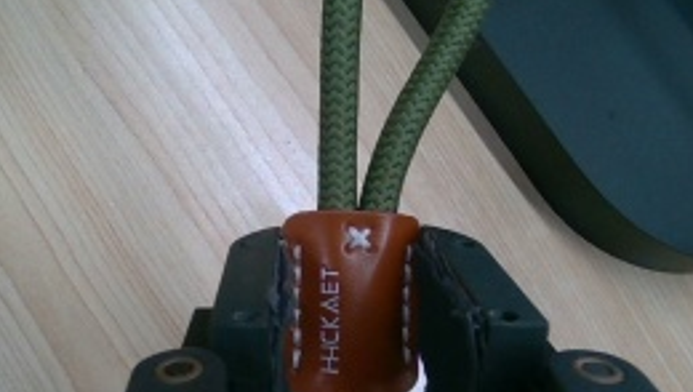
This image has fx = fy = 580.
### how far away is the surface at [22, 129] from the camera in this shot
21.2 cm.

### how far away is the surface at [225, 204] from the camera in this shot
22.1 cm.

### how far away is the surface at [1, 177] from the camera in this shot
20.6 cm.

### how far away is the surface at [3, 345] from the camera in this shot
19.1 cm.

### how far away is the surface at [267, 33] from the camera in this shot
24.3 cm.

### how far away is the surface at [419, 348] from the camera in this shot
9.8 cm.

